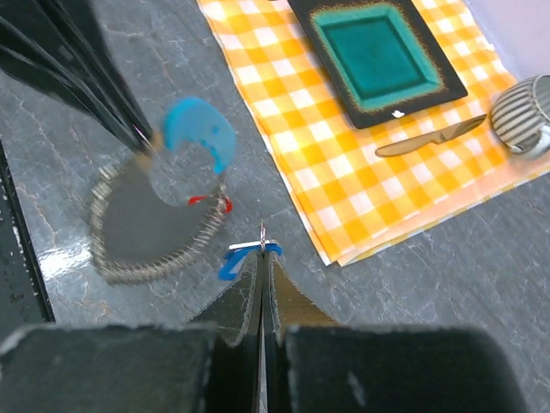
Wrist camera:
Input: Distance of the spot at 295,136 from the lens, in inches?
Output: 16.8
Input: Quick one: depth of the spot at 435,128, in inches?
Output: 19.5
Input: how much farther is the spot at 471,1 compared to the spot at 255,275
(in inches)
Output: 19.8
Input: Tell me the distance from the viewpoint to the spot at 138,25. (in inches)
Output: 16.7
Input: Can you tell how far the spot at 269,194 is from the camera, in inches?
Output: 15.7
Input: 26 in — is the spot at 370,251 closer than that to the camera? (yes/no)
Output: Yes.
